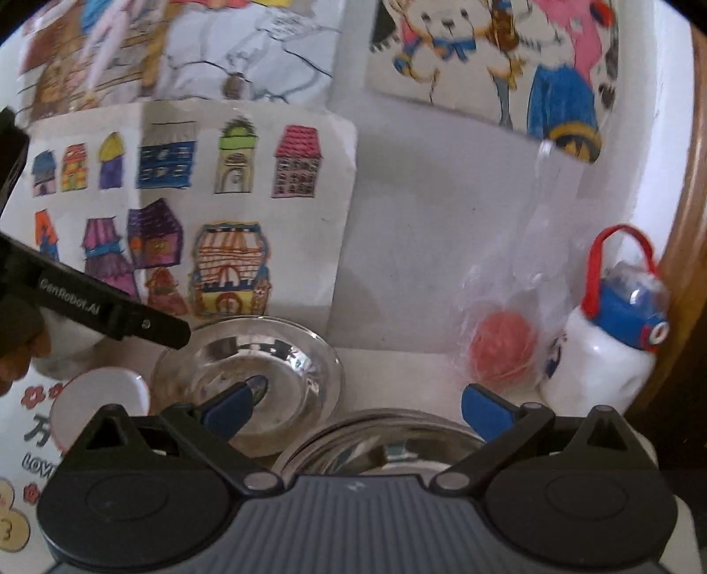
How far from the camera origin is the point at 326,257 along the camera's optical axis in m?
0.29

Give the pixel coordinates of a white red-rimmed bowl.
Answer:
(100, 398)

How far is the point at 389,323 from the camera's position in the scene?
13.06 inches

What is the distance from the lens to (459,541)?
0.128 ft

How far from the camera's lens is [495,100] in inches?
9.42

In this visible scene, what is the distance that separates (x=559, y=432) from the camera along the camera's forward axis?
74mm

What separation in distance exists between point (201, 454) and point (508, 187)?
32.1 cm

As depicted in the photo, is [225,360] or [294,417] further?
[225,360]

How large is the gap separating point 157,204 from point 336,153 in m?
0.16

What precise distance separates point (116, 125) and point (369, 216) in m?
0.25

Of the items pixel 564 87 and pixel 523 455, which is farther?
pixel 564 87

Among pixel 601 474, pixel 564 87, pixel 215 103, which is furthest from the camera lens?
pixel 564 87

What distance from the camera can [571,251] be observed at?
279 millimetres

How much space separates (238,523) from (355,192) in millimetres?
263

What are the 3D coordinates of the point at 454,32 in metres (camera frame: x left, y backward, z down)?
(-0.085, -0.204, -0.242)

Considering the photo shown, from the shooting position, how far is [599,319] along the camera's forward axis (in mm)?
238

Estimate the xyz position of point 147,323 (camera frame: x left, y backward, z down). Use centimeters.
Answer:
(11.1, -14.7, 0.9)

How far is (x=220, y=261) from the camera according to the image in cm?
27.6
